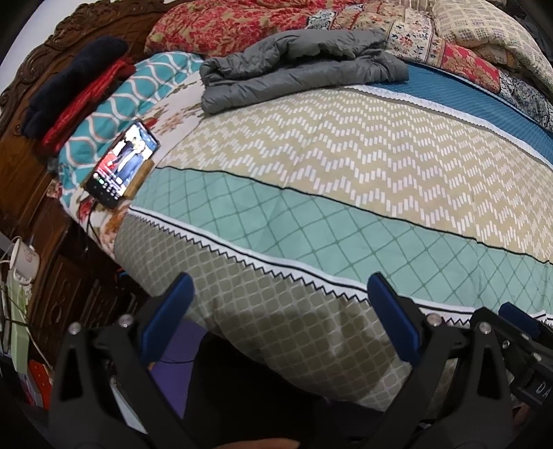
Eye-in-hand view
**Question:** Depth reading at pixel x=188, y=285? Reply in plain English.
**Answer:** Maybe 10.2 centimetres.

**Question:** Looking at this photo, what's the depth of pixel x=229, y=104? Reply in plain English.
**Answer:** I'd say 34.1 centimetres.

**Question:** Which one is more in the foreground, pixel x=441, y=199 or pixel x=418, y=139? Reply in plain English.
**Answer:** Pixel x=441, y=199 is closer.

